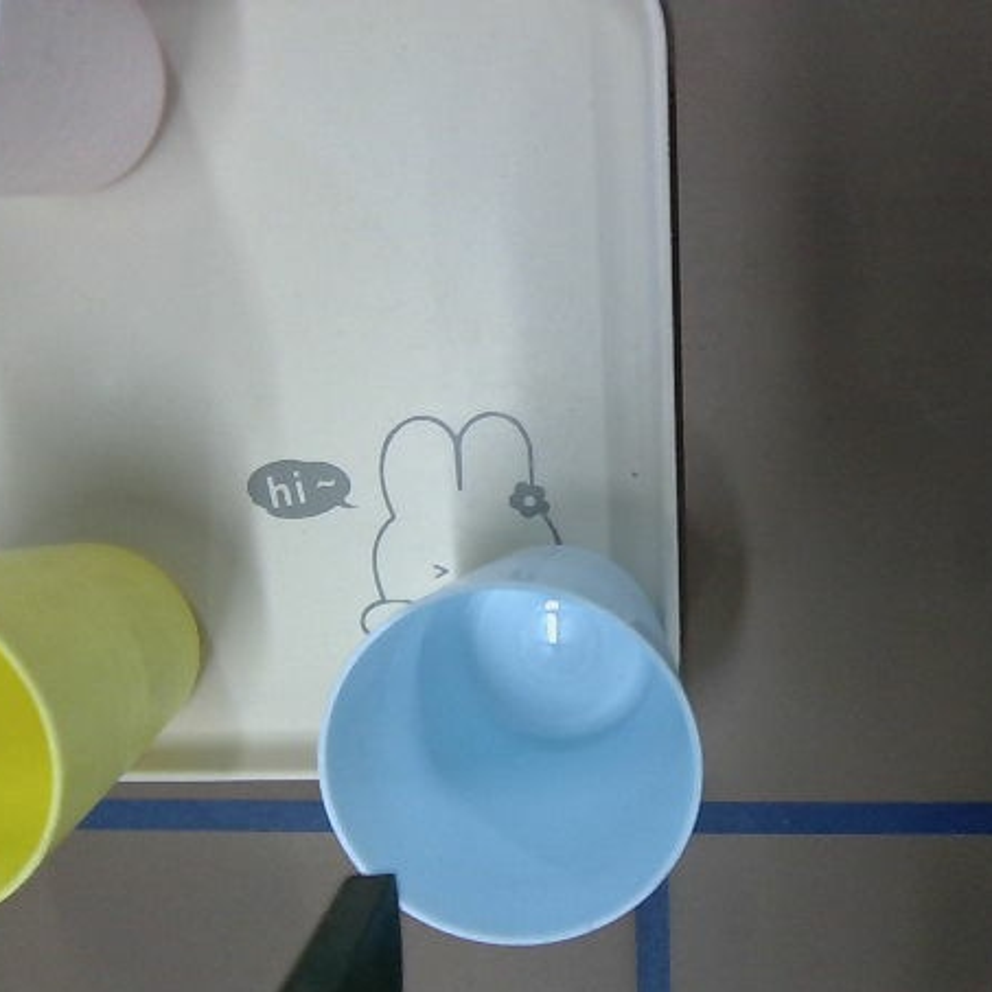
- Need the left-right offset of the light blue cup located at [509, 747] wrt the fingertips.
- 4.7 cm to the left
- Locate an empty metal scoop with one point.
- I don't see the empty metal scoop anywhere in the frame.
